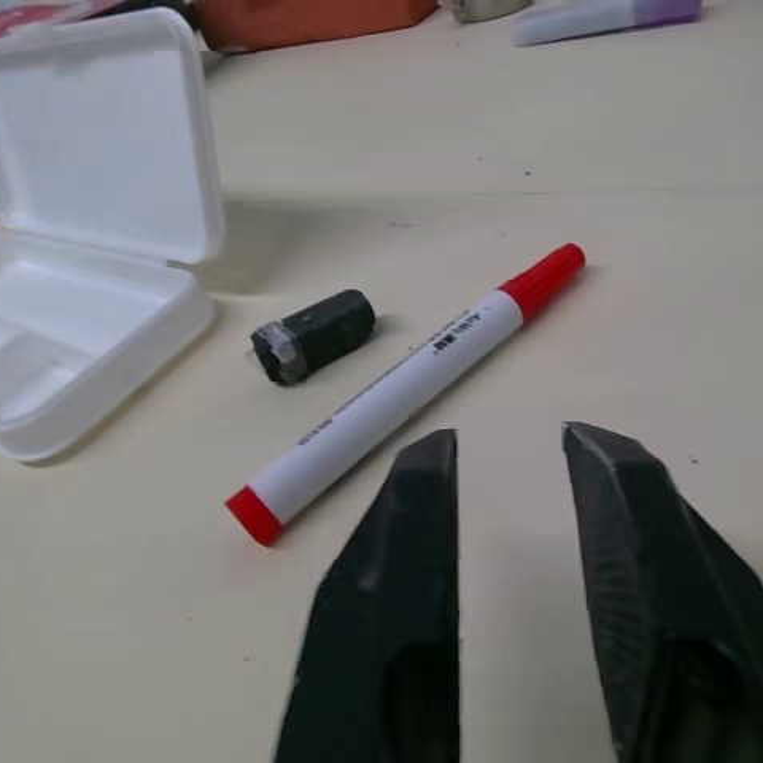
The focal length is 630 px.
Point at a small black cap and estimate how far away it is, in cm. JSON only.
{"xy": [310, 337], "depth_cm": 19.8}
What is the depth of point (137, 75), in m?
0.243
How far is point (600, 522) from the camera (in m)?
0.080
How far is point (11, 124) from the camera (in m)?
0.303
